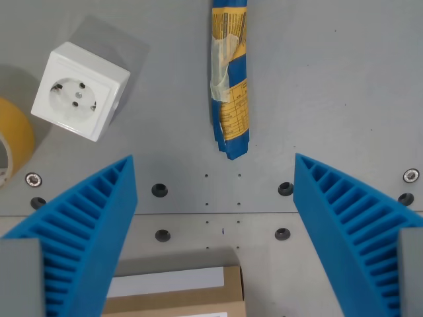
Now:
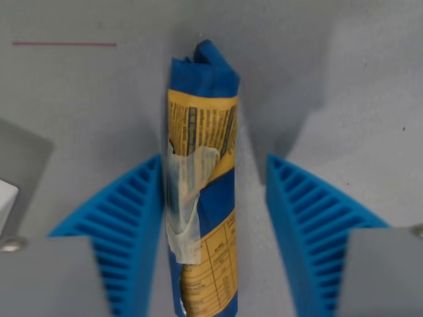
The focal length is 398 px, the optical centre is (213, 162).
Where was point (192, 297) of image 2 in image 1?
[225, 123]
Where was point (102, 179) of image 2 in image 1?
[174, 66]
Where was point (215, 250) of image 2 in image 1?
[237, 97]
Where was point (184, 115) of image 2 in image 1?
[221, 17]
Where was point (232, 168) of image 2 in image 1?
[244, 55]
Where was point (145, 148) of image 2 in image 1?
[198, 46]
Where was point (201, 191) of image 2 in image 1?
[229, 62]
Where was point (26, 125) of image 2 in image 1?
[137, 35]
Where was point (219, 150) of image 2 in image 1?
[238, 37]
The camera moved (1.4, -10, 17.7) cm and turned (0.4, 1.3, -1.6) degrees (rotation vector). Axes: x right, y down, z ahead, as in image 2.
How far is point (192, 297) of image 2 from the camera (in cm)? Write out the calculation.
In image 1: (225, 123)
Lens distortion: small
Corrected for the turn = (225, 123) rotated by (-0.4, -1.3, 1.6) degrees = (217, 126)
Parallax in y = 126 - 297 = -171 px
Pixels from centre = 126 - 162 = -36 px
Depth = (focal length × move down - pixels from centre × move ahead) / parallax = (398 × (-10) - (-36) × 17.7) / (-171) = (-3980 - (-637.2)) / (-171) = -3342.8 / (-171) = 19.5 cm
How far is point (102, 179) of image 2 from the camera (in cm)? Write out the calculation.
In image 1: (174, 66)
Lens distortion: small
Corrected for the turn = (174, 66) rotated by (-0.4, -1.3, 1.6) degrees = (168, 68)
Parallax in y = 68 - 179 = -111 px
Pixels from centre = 68 - 162 = -94 px
Depth = (focal length × move down - pixels from centre × move ahead) / parallax = (398 × (-10) - (-94) × 17.7) / (-111) = (-3980 - (-1663.8)) / (-111) = -2316.2 / (-111) = 20.9 cm
